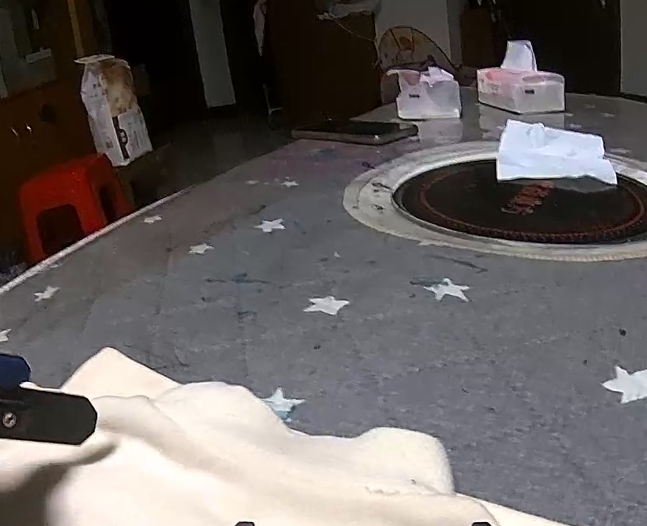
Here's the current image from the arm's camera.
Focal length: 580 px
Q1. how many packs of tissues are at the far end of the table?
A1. there are two tissue packs.

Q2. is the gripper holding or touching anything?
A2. looks like it's touching a cream-colored cloth

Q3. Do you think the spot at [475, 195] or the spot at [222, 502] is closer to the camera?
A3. spot at [222, 502]

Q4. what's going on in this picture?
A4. a gripper is by some cream fabric on a grey table with white stars, with a round dark panel, tissues and a flat dark device further back and a red stool off to the side.

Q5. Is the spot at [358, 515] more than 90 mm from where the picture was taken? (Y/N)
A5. Y

